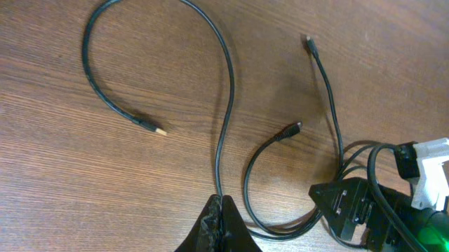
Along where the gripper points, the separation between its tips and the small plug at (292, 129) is 22 centimetres.
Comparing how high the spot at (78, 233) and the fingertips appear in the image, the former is lower.
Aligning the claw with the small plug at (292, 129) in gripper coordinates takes 10 centimetres to the right and 8 centimetres down.
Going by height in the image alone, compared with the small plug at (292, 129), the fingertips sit lower.
